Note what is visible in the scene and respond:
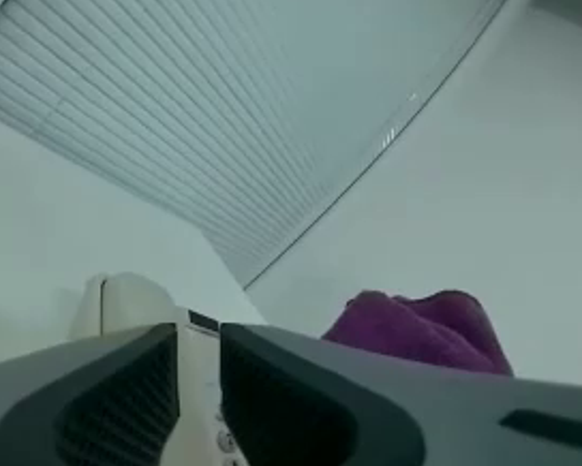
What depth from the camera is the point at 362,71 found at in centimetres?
80.5

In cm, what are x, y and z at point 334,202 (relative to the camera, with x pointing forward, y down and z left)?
(120.1, -11.0, -16.1)

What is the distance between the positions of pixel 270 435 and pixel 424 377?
0.047 meters

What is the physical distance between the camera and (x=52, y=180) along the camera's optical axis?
1.140ft

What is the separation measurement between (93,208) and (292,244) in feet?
2.837

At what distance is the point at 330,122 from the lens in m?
0.867

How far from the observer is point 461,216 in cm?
106.5

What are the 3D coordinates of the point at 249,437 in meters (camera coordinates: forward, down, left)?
(0.105, 0.070, 0.011)

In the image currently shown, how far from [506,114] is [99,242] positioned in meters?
1.317

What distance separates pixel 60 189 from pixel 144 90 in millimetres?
217

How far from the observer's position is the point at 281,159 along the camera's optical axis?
2.735ft

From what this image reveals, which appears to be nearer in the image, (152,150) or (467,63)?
(152,150)

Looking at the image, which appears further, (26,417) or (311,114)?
(311,114)

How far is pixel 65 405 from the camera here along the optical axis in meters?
0.054

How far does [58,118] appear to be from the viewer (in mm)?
385

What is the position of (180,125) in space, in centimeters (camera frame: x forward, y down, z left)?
(54.9, -19.9, 20.0)

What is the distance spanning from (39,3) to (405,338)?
0.502 metres

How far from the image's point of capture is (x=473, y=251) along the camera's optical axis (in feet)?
3.391

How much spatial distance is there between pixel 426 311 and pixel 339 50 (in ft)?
2.287

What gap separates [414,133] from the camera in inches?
45.74

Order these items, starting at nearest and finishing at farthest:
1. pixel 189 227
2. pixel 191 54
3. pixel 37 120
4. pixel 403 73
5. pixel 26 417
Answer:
pixel 26 417 → pixel 37 120 → pixel 191 54 → pixel 189 227 → pixel 403 73

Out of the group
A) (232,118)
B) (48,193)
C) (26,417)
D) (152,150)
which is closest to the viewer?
(26,417)
